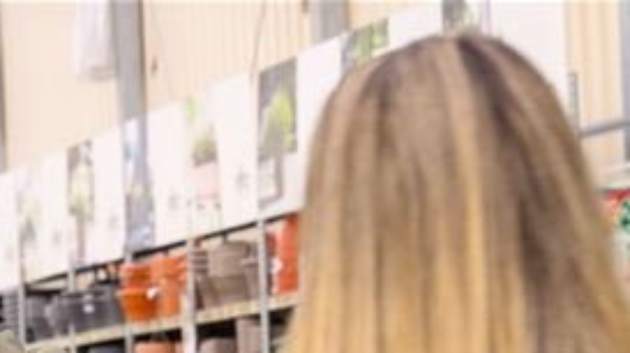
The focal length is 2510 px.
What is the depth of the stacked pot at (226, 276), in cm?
992.2
